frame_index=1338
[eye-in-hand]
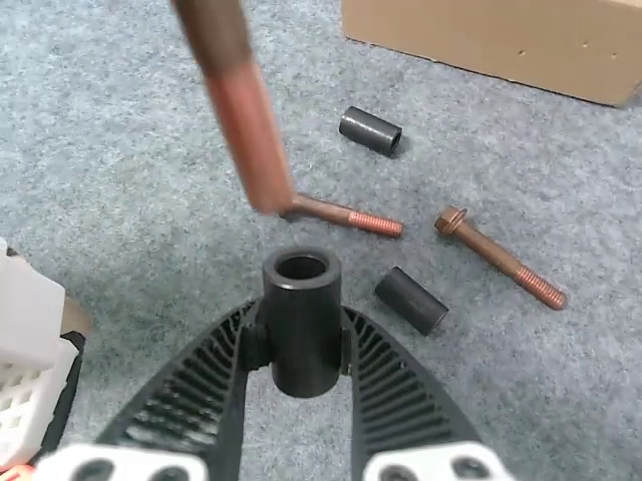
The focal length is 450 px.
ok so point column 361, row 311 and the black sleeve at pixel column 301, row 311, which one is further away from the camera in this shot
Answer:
Point column 361, row 311
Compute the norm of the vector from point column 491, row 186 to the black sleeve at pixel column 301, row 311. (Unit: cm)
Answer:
Around 18.9 cm
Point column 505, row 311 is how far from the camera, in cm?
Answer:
Around 23.2 cm
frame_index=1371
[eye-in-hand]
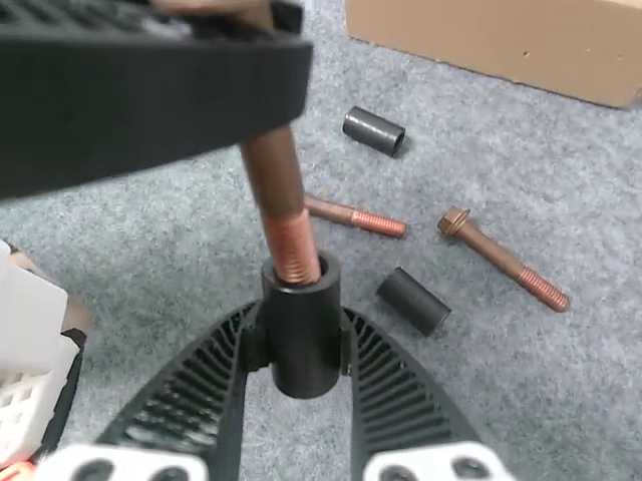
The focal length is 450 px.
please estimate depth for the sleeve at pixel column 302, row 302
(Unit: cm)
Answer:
Around 10.6 cm
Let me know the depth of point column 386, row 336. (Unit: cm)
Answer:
Around 11.3 cm
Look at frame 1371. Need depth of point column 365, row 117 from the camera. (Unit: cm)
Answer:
Around 26.6 cm
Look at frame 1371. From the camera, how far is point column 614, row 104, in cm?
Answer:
Around 27.6 cm
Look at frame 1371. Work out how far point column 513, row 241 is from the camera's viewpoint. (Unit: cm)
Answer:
Around 24.7 cm
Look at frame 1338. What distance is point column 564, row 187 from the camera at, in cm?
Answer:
Around 26.0 cm
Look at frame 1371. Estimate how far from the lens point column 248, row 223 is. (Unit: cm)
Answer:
Around 25.9 cm
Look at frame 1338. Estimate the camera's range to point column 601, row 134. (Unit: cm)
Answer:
Around 27.4 cm
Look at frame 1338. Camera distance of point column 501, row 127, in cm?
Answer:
Around 28.0 cm
